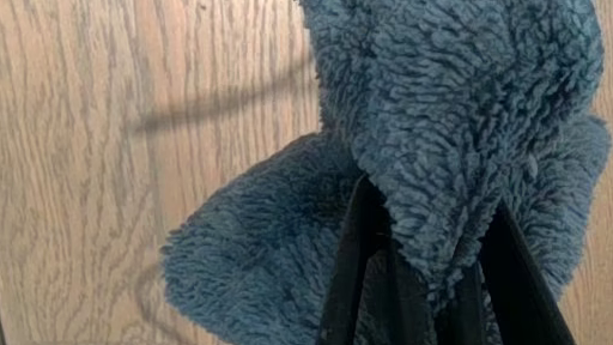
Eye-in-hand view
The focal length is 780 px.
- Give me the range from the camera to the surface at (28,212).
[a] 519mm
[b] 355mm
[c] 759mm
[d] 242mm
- [a] 519mm
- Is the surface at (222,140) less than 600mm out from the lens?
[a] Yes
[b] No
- [a] Yes
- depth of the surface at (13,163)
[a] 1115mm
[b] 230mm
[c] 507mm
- [c] 507mm
